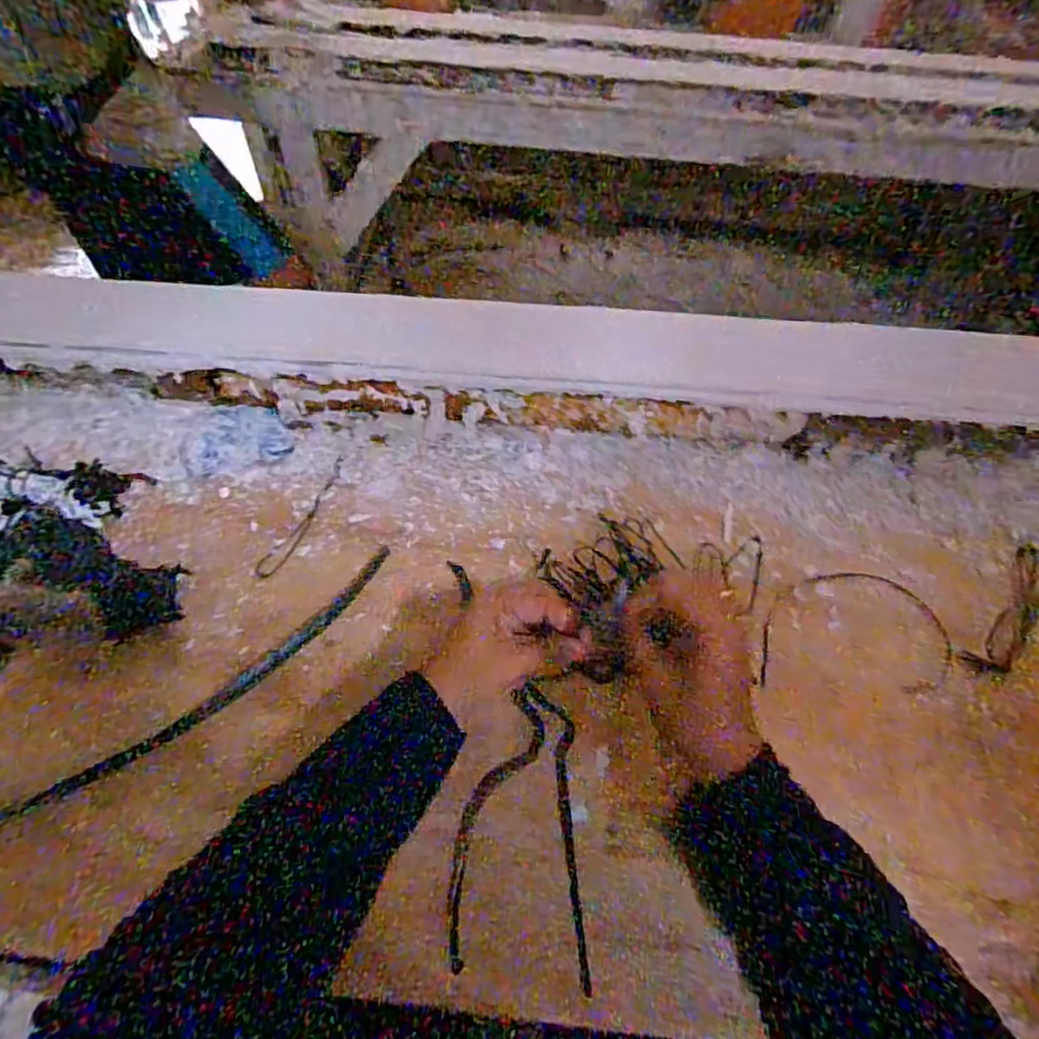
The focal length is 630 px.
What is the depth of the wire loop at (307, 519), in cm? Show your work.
Edges: (344, 461), (257, 578)
Actual span: about 12.8 cm
Apparent span = sqrt((344 - 257)^2 + (578 - 461)^2) = 146 px
Distance = focal length * actual span / apparent span = 630 * 12.8 / 146 = 55.2 cm
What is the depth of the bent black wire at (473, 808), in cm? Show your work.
Edges: (526, 683), (591, 996)
Actual span: about 20.5 cm
Apparent span = sqrt((591 - 526)^2 + (996 - 683)^2) = 320 px
Distance = focal length * actual span / apparent span = 630 * 20.5 / 320 = 40.4 cm
